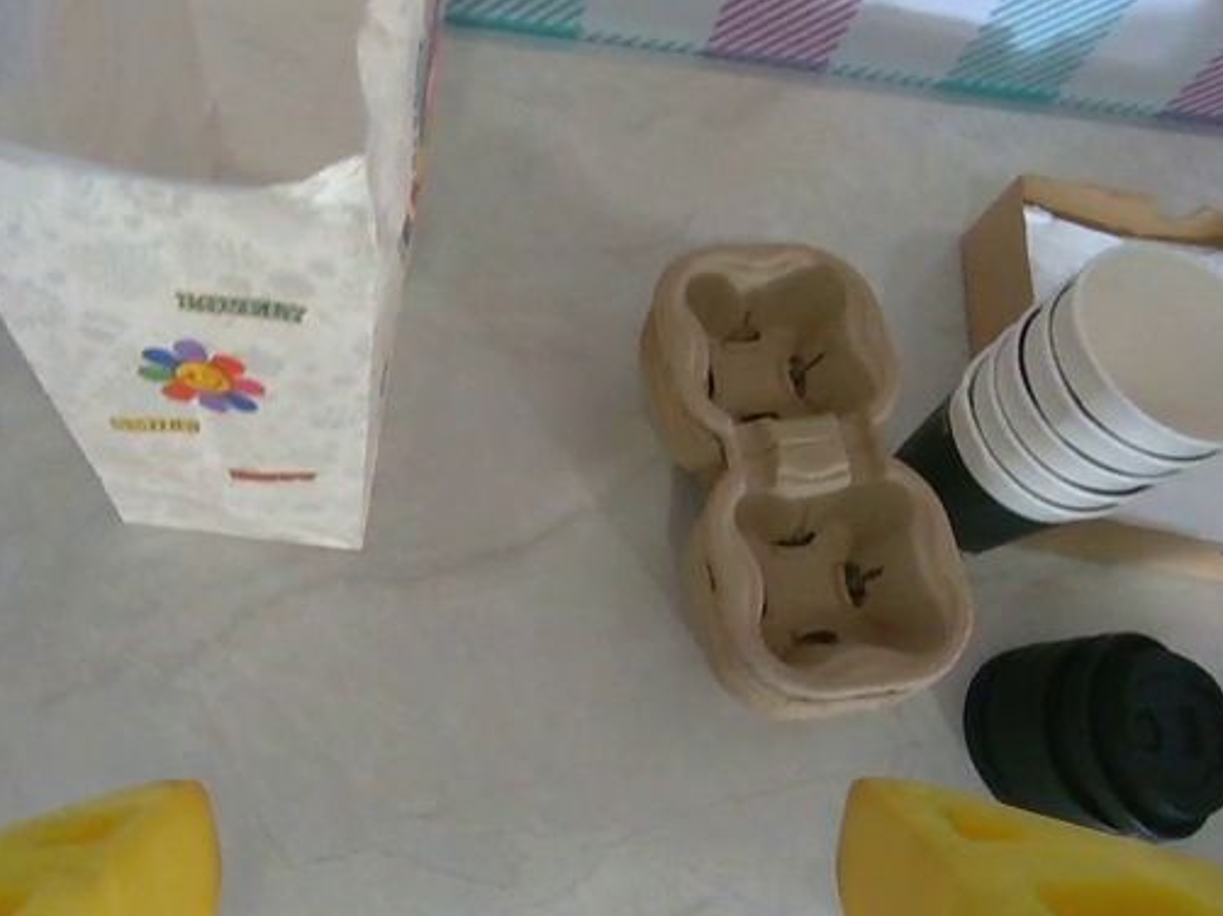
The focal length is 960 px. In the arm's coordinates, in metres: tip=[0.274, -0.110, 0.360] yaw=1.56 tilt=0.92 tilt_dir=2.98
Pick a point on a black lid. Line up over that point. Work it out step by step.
Black lid: pixel (1163, 722)
Going straight down, the gripper lands at: (366, 909)
Error right in the picture: about 0.330 m
Error up in the picture: about 0.071 m
Picture right, in the arm's axes = (cos(yaw), sin(yaw)) = (cos(1.56), sin(1.56)) = (0.011, 1.000)
Picture up, in the arm's axes = (-sin(yaw), cos(yaw)) = (-1.000, 0.011)
Move = error right * picture right + error up * picture up = 0.330 * (0.011, 1.000) + 0.071 * (-1.000, 0.011) = (-0.067, 0.331) m
Goal = tip + move = (0.274, -0.110) + (-0.067, 0.331) = (0.207, 0.221) m
Length of the move = sqrt((-0.067)^2 + 0.331^2) = 0.338 m
Lined up already (within 0.02 m)? 0.338 >= 0.02, so no
